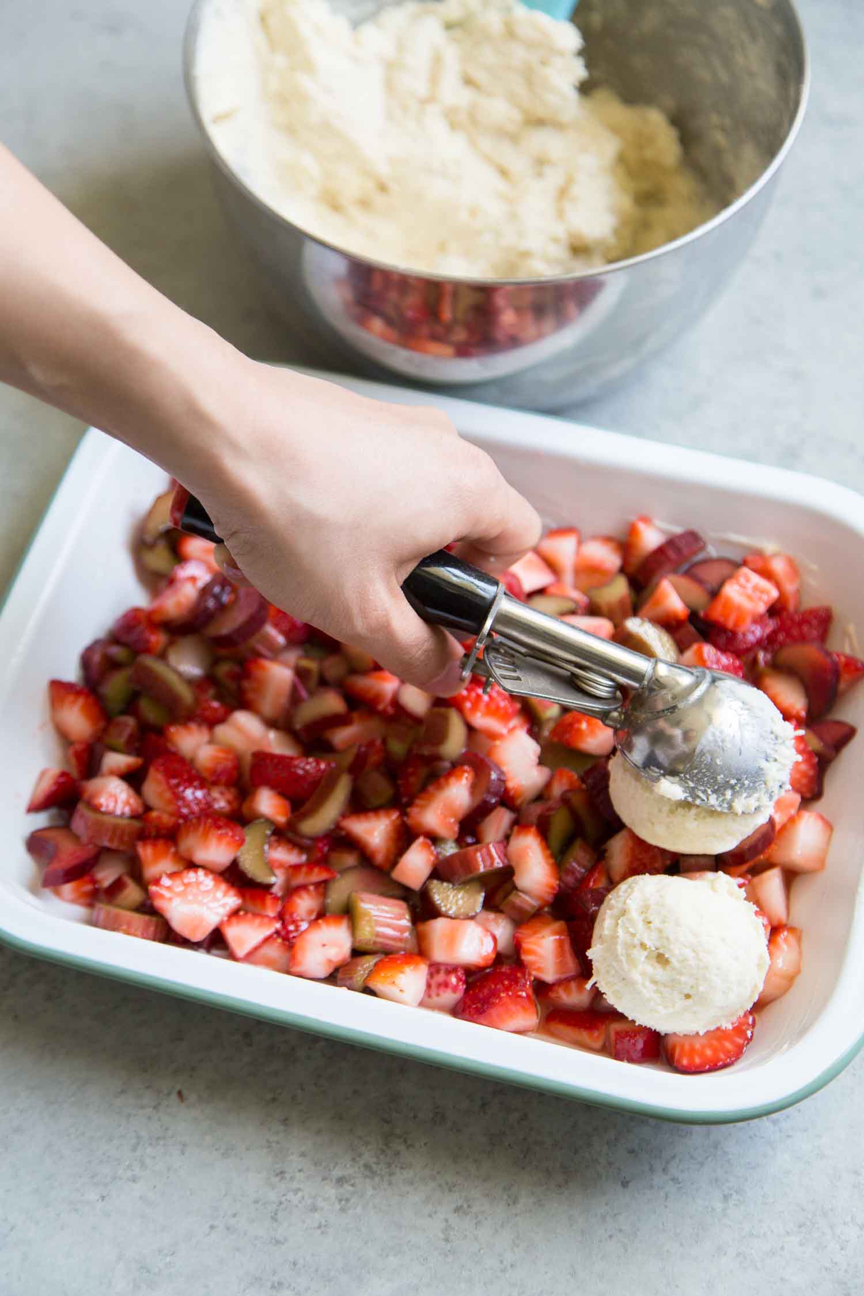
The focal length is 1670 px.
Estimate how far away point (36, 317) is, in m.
0.435
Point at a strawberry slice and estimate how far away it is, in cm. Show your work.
Location: (193, 901)
Opposite edges: (150, 897), (238, 906)
Apparent size = sqrt((238 - 150)^2 + (906 - 897)^2) = 88 px
Actual size: about 3.0 cm
Distance = focal length * actual size / apparent size = 1670 * 3.0 / 88 = 56.9 cm
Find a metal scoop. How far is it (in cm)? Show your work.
Location: (592, 678)
Opposite edges: (183, 491), (784, 776)
Apparent size = sqrt((784 - 183)^2 + (776 - 491)^2) = 665 px
Actual size: about 21.0 cm
Distance = focal length * actual size / apparent size = 1670 * 21.0 / 665 = 52.7 cm
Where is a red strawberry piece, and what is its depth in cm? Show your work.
Location: (710, 1046)
Opposite edges: (667, 1060), (751, 1033)
Apparent size = sqrt((751 - 667)^2 + (1060 - 1033)^2) = 88 px
Actual size: about 2.8 cm
Distance = focal length * actual size / apparent size = 1670 * 2.8 / 88 = 53.1 cm
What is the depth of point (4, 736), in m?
0.567
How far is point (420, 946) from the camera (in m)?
0.567
